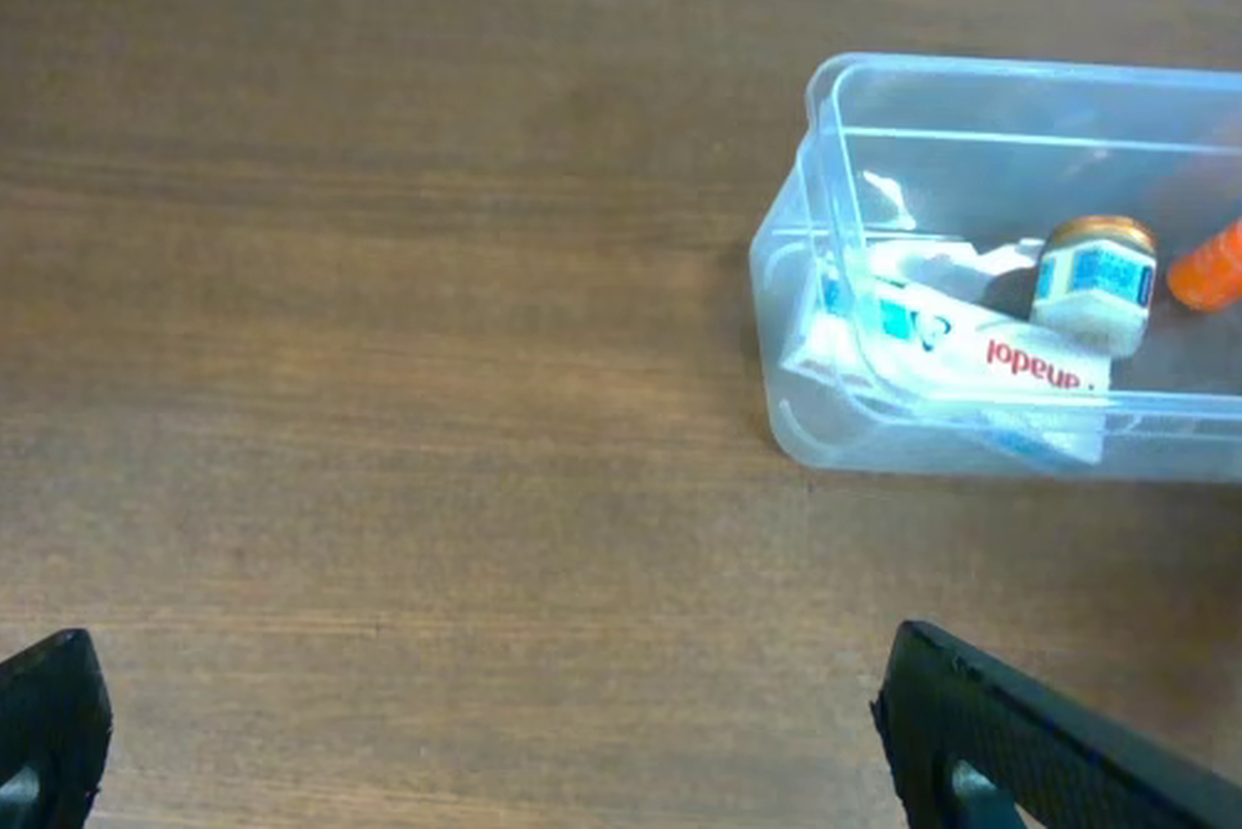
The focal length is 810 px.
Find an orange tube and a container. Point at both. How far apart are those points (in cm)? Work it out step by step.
Orange tube: at (1238, 261), depth ≈ 33.6 cm
Container: at (963, 152), depth ≈ 31.9 cm
Difference across the image ≈ 13.3 cm
Depth difference = 33.6 − 31.9 = 1.7 cm
Straight-line distance = √(difference across the image² + depth difference²) = √(13.3² + 1.7²) = 13.4 cm
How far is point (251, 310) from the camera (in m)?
0.332
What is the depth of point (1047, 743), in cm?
6.8
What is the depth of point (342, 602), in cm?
29.1
